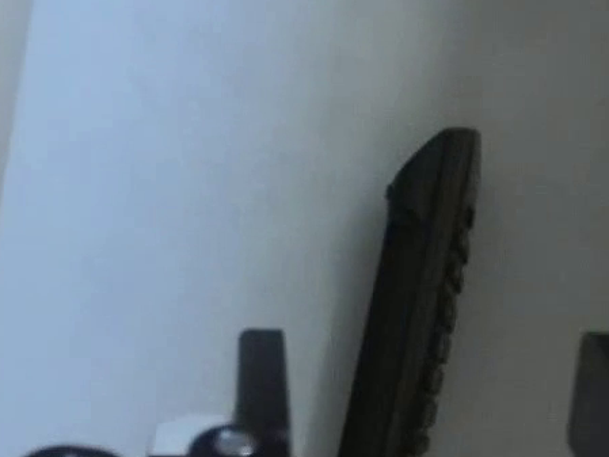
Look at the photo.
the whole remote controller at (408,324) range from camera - 12.4 inches
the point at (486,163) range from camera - 13.9 inches
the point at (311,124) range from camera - 13.7 inches
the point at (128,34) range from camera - 13.5 inches
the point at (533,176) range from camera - 14.0 inches
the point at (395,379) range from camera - 12.3 inches
